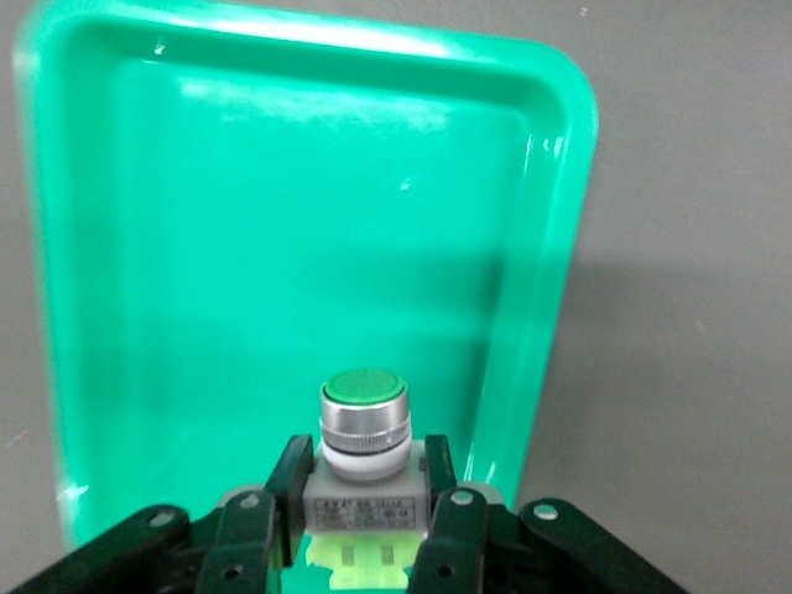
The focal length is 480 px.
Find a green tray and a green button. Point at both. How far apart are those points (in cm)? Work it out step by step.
Green tray: at (285, 201), depth ≈ 25.4 cm
Green button: at (355, 386), depth ≈ 15.0 cm
Difference in the image plane ≈ 9.3 cm
Depth difference = 25.4 - 15.0 = 10.4 cm
Distance = √(difference in the image plane² + depth difference²) = √(9.3² + 10.4²) = 14.0 cm
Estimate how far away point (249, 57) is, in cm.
22.4
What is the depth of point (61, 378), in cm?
26.1
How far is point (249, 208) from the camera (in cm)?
25.6
